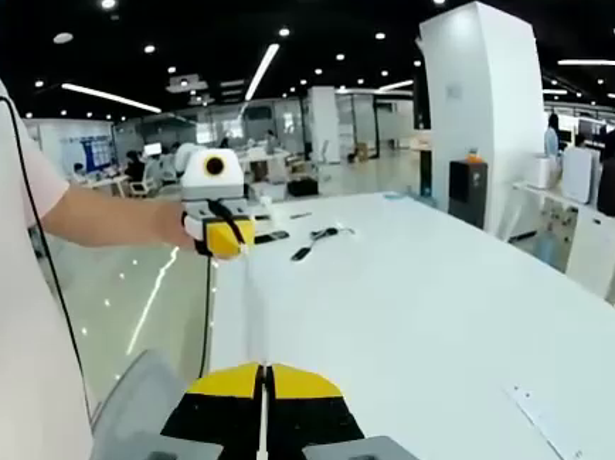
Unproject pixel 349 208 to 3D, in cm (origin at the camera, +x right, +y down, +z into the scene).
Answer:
(24.0, -11.9, 169.7)

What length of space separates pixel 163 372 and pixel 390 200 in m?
1.630

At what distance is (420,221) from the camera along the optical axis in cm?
141.5

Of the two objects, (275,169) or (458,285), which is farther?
(275,169)

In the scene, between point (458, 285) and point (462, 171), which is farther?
point (462, 171)

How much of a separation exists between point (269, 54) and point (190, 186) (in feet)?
16.145

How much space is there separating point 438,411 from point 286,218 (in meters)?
1.241

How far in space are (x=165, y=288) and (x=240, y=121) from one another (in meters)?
4.047

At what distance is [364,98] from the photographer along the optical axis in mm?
5919

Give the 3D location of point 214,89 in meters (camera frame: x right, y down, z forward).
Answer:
(-1.782, -2.817, 5.282)

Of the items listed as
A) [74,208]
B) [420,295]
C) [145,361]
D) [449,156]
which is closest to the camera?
[74,208]

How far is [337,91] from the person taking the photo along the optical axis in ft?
18.945

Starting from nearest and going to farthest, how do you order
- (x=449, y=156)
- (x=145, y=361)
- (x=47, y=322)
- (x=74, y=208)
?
(x=47, y=322) < (x=74, y=208) < (x=145, y=361) < (x=449, y=156)

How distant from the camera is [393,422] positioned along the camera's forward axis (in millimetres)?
437

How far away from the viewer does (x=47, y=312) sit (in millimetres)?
231

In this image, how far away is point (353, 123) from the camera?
6048mm

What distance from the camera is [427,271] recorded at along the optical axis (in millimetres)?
951

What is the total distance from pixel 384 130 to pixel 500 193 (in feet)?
13.865

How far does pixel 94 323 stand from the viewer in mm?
2069

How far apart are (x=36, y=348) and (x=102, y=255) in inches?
165.05

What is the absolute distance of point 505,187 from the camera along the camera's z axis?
2.403 metres

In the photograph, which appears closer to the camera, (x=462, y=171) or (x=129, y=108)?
(x=462, y=171)

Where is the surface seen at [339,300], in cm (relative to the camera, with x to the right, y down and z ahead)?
(9.3, 20.0, 83.1)
